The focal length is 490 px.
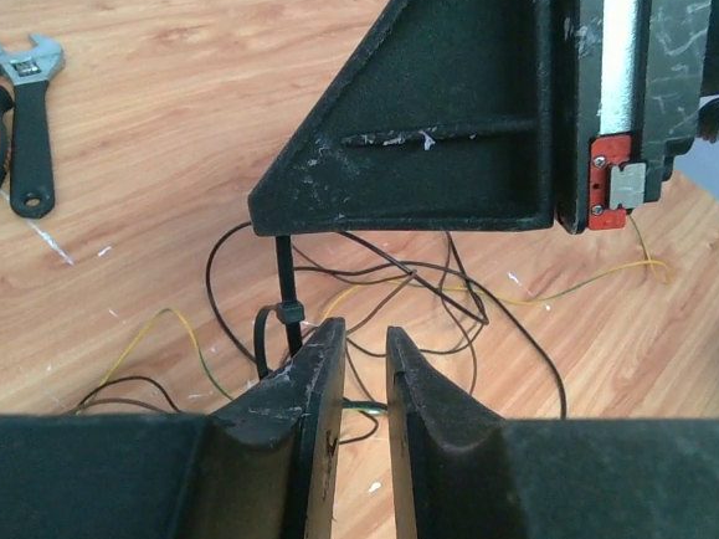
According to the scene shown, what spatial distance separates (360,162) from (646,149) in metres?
0.065

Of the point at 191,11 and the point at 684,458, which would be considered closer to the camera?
the point at 684,458

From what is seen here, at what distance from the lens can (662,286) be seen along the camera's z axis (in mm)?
405

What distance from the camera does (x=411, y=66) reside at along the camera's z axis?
115mm

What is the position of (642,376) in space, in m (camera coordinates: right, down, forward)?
(0.204, 0.077, 0.343)

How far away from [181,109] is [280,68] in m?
0.112

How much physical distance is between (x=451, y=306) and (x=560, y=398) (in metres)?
0.094

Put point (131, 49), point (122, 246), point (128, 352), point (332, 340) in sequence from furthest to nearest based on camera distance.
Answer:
1. point (131, 49)
2. point (122, 246)
3. point (128, 352)
4. point (332, 340)

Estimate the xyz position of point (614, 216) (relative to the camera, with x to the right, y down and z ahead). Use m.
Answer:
(0.054, -0.011, 0.102)

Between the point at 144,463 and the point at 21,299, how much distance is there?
303 millimetres

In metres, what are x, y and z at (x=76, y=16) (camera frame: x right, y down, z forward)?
(-0.257, -0.230, 0.440)

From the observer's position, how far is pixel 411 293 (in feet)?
1.119

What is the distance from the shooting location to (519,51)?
0.110 meters

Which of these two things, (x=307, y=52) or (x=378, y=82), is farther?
(x=307, y=52)

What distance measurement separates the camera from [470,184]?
123 mm

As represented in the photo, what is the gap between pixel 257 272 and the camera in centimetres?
32.3

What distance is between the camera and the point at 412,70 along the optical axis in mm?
116

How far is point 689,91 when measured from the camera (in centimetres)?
8.9

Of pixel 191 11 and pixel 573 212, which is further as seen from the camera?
pixel 191 11

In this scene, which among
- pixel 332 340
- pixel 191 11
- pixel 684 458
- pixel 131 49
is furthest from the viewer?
pixel 191 11

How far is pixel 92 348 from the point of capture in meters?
0.269

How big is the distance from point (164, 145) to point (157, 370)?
0.606 ft

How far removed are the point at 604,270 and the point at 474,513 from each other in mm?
408
